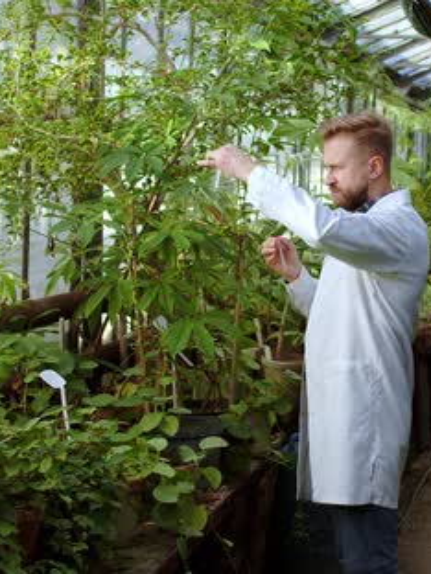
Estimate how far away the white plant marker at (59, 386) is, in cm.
296.3
